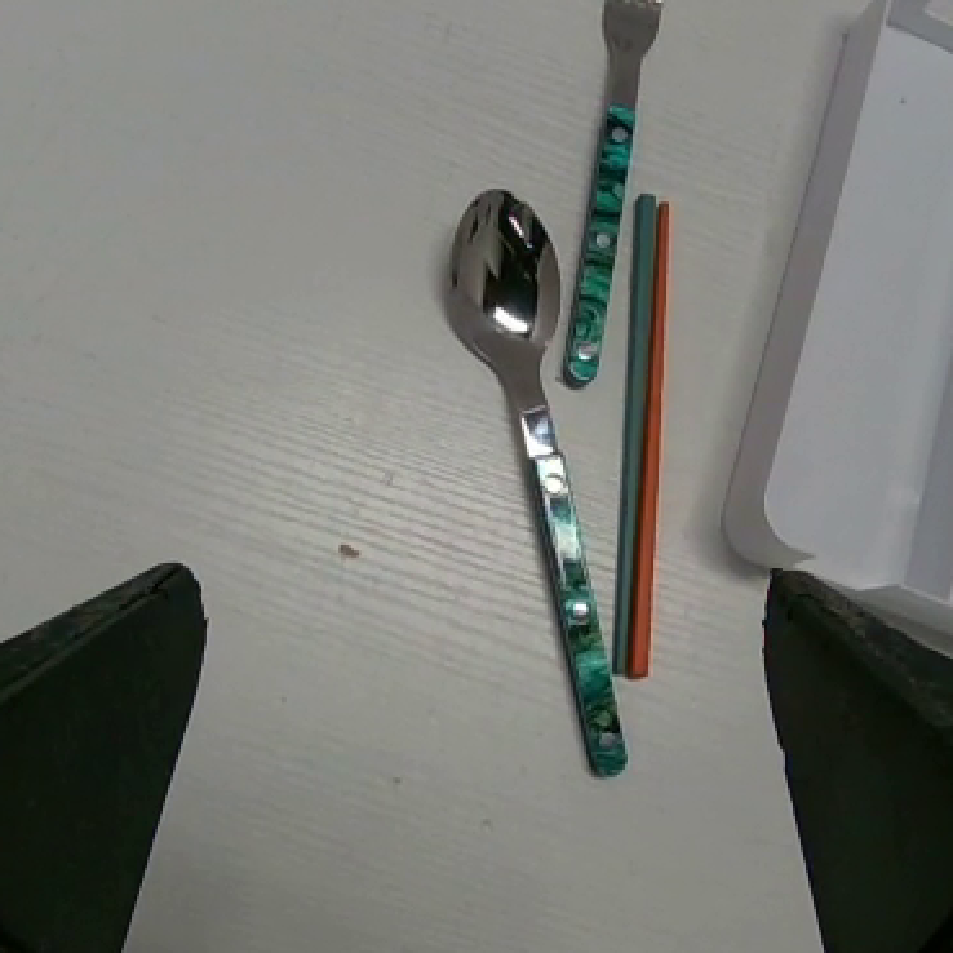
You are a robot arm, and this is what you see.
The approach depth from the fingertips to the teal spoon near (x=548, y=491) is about 147 mm.
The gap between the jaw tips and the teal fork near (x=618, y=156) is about 296 mm.
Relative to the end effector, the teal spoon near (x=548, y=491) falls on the right.
